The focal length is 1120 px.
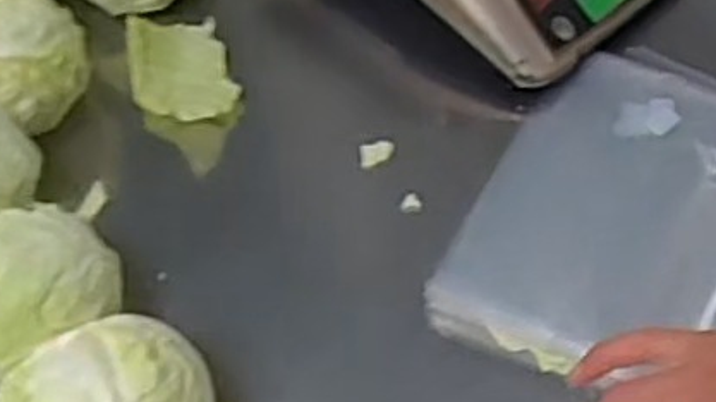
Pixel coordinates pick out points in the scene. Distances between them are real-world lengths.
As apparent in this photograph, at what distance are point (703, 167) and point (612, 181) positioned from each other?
0.072 m

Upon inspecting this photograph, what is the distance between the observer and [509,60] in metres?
0.821

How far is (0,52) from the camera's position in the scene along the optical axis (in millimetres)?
761

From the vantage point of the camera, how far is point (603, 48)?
33.78 inches

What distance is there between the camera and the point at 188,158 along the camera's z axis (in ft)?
2.719

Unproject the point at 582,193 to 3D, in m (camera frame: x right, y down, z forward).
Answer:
(0.160, -0.005, 0.785)

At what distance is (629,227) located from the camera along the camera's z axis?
0.774 metres

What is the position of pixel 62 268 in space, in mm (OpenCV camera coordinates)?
(-169, 39, 664)

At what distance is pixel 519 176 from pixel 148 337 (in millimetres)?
296

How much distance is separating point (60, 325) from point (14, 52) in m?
0.206

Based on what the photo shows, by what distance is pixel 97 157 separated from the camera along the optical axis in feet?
2.672

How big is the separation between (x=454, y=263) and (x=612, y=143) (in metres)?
0.165

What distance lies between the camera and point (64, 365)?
2.020ft

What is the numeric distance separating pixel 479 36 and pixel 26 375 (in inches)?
15.56

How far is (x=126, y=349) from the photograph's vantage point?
614 mm

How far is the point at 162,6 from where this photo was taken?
0.883 metres

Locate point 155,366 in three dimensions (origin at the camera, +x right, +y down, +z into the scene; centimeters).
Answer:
(-10.7, 8.8, 61.1)

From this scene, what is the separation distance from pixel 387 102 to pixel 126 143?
0.685 ft
